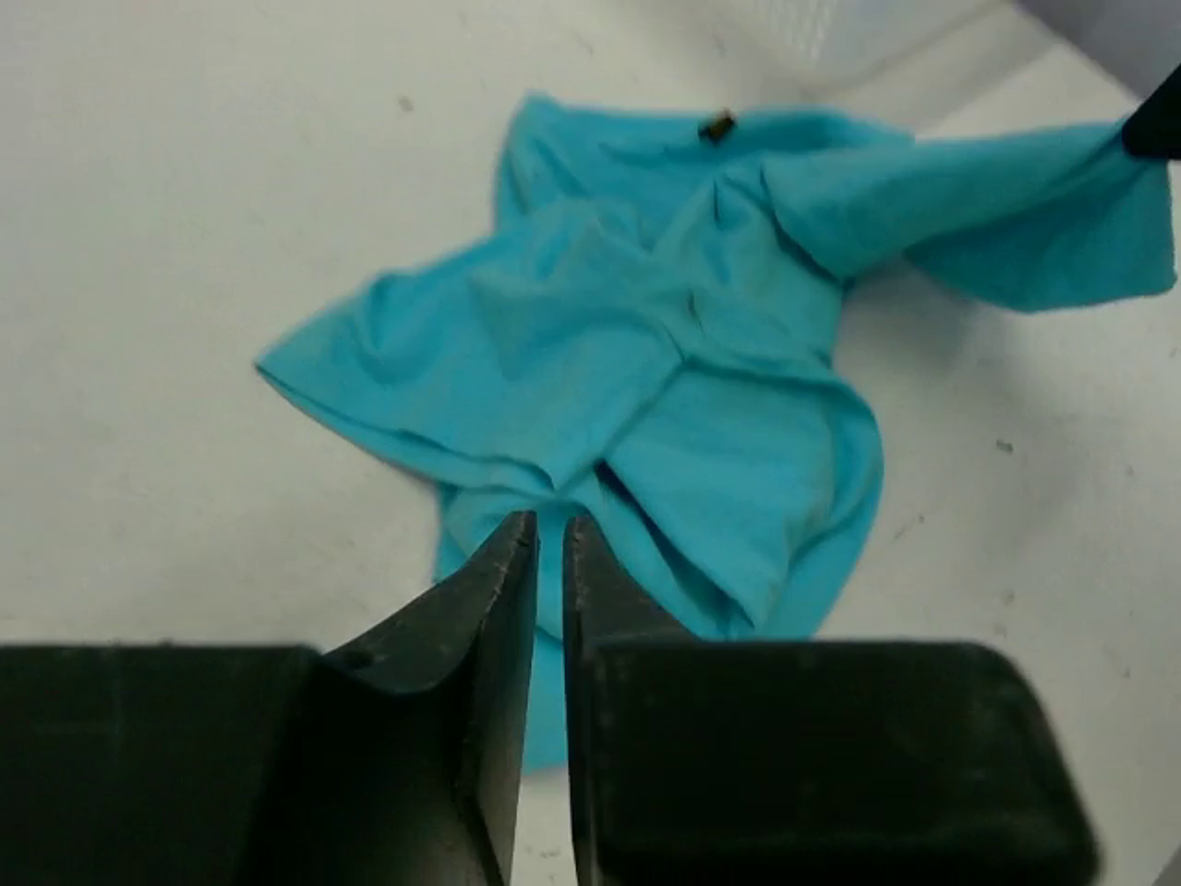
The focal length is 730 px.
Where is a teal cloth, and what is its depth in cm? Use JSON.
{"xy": [617, 359], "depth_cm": 27.6}
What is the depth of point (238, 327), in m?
0.320
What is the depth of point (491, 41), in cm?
40.6
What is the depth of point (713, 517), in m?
0.271
